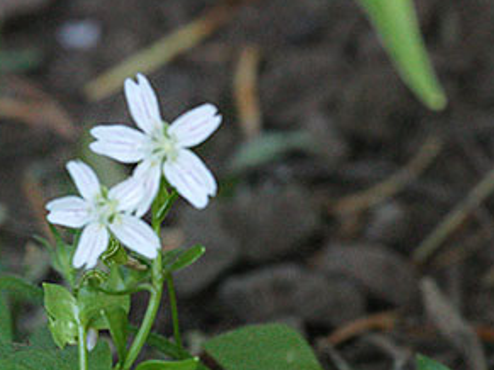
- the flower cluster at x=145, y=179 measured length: 2.6 centimeters.
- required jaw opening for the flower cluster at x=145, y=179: 1.7 centimeters.
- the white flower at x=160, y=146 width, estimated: 1.7 centimeters.
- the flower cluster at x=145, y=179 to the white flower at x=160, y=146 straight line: 0.5 centimeters.
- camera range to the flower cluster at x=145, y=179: 21.4 centimeters.
